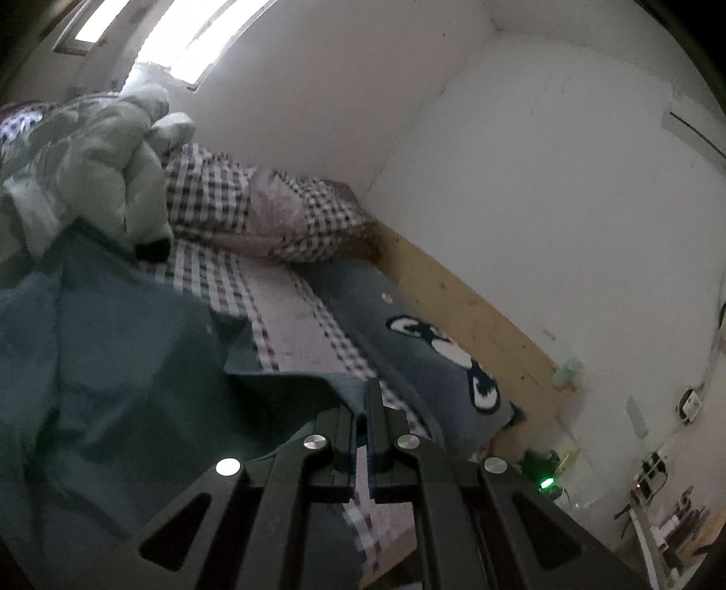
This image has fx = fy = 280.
**Question:** How far into the scene is the point at <190, 108>, counting from the camera?
**Answer:** 80 cm

**Question:** nearer the camera? the point at <236, 180> or the point at <466, 100>
**Answer:** the point at <236, 180>

**Question:** How far into the scene is the point at <488, 405>, counting from the camera?
**Answer:** 68 cm

**Question:** distance from the point at <564, 135> to the point at <236, 180>?
**Answer:** 146 cm

